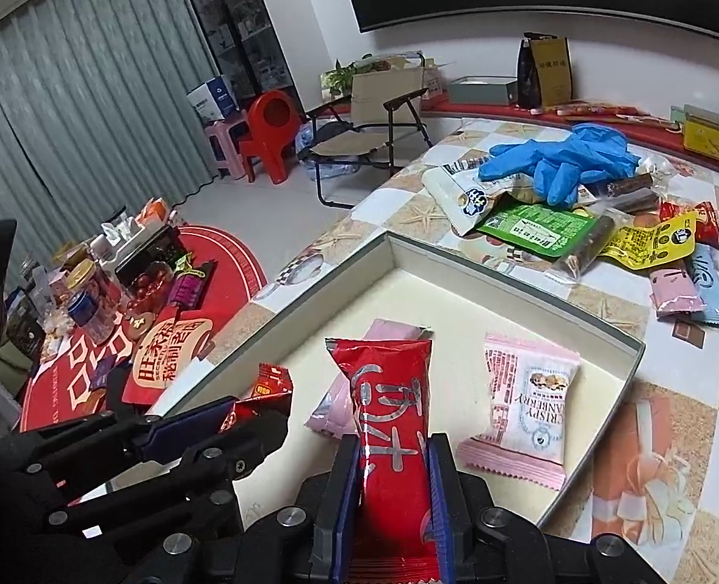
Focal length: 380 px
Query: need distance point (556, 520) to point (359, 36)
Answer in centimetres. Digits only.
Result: 228.4
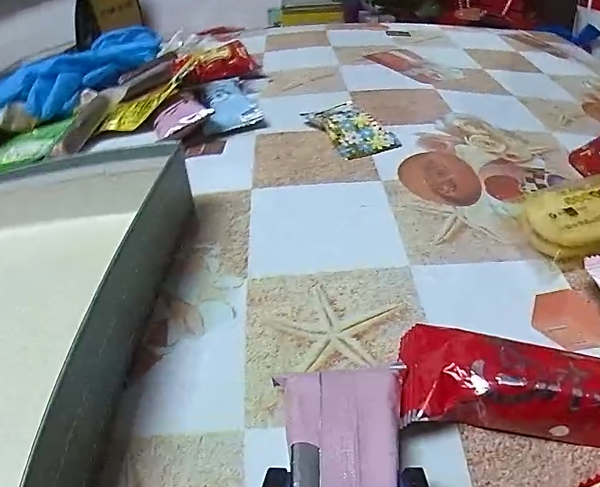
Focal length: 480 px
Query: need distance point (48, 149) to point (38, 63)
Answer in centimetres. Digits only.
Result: 12.2
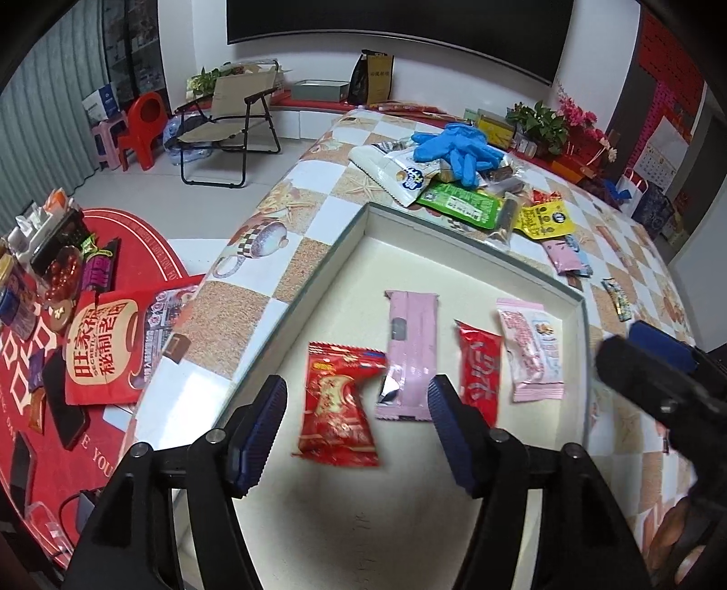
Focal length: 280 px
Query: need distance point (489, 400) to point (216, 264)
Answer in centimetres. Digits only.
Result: 22.3
